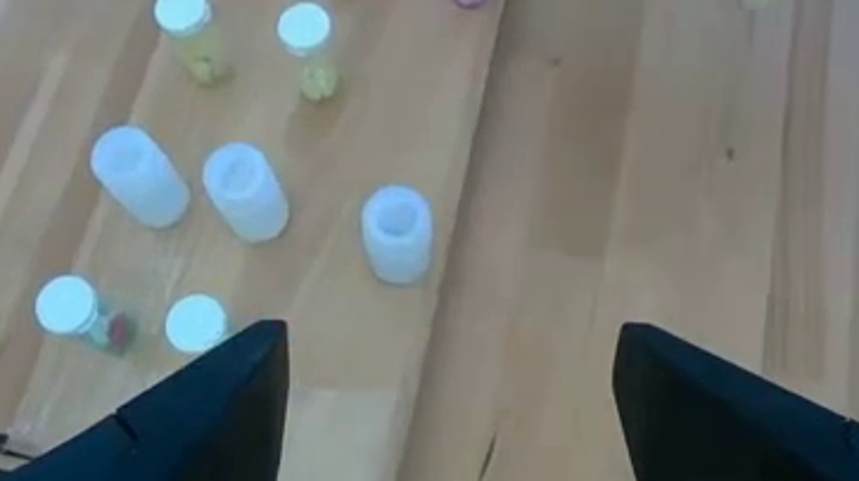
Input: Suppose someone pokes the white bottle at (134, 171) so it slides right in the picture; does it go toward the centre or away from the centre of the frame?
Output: toward the centre
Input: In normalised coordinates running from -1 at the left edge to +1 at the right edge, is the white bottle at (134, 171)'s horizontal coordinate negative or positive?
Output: negative
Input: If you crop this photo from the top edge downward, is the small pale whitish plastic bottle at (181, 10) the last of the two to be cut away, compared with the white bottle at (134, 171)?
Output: no
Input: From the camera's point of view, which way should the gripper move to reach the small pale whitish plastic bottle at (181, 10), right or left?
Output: left
